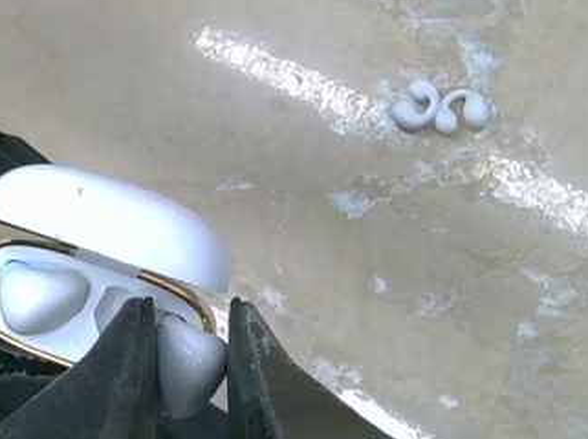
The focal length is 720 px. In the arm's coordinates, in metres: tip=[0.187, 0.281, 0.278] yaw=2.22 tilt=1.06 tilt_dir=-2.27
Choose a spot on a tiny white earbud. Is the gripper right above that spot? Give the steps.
Tiny white earbud: at (43, 300)
Where the gripper would land: (380, 328)
Error right in the picture ~ -0.026 m
Error up in the picture ~ 0.002 m
Picture right, in the arm's axes = (cos(yaw), sin(yaw)) = (cos(2.22), sin(2.22)) = (-0.605, 0.797)
Picture up, in the arm's axes = (-sin(yaw), cos(yaw)) = (-0.797, -0.605)
Move = error right * picture right + error up * picture up = -0.026 * (-0.605, 0.797) + 0.002 * (-0.797, -0.605) = (0.014, -0.022) m
Goal = tip + move = (0.187, 0.281) + (0.014, -0.022) = (0.201, 0.259) m
Length of the move = sqrt(0.014**2 + (-0.022)**2) = 0.026 m
Lined up (within 0.02 m)? 0.026 >= 0.02, so no
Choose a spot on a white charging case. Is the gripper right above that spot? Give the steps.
White charging case: at (123, 236)
Where the gripper would land: (380, 328)
Error right in the picture ~ -0.005 m
Error up in the picture ~ 0.014 m
Picture right, in the arm's axes = (cos(yaw), sin(yaw)) = (cos(2.22), sin(2.22)) = (-0.605, 0.797)
Picture up, in the arm's axes = (-sin(yaw), cos(yaw)) = (-0.797, -0.605)
Move = error right * picture right + error up * picture up = -0.005 * (-0.605, 0.797) + 0.014 * (-0.797, -0.605) = (-0.008, -0.012) m
Goal = tip + move = (0.187, 0.281) + (-0.008, -0.012) = (0.179, 0.269) m
Length of the move = sqrt((-0.008)**2 + (-0.012)**2) = 0.014 m
Lined up (within 0.02 m)? 0.014 < 0.02, so yes
